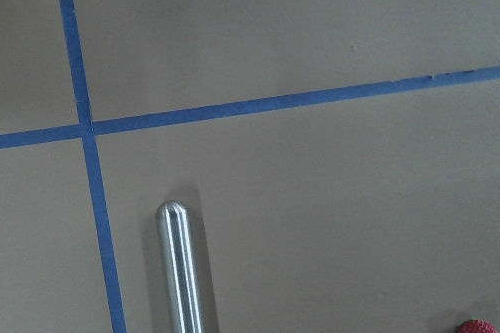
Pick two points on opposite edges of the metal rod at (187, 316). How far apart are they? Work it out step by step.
Physical size ≈ 2.2 cm
Opposite edges: (172, 319), (201, 315)
Apparent size = √((201 − 172)² + (319 − 315)²) = 29 px
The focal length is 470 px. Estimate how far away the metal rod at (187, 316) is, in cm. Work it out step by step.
Distance = focal length × physical size / apparent size = 470 × 2.2 / 29 = 35.7 cm
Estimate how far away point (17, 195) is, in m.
0.33
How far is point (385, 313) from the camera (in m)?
0.36
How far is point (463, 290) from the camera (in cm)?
36.9
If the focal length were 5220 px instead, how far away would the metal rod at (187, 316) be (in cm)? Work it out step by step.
Distance = focal length × physical size / apparent size = 5220 × 2.2 / 29 = 396.0 cm
